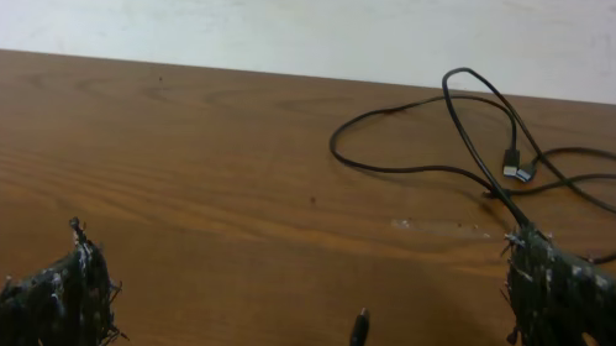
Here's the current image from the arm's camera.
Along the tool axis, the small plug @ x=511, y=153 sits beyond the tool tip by 32.7 cm.
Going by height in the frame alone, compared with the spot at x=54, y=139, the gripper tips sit lower.
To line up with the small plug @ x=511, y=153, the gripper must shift right.
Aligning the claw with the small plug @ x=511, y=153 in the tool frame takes 23.3 cm right and 13.5 cm down.
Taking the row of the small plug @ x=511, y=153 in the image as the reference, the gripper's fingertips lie below it.
